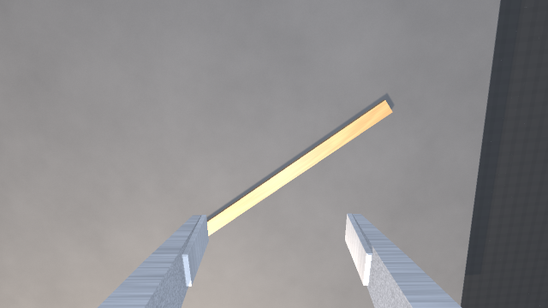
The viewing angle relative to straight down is 16°.
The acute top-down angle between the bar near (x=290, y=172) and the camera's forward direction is 54°.
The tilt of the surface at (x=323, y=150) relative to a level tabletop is 1°.
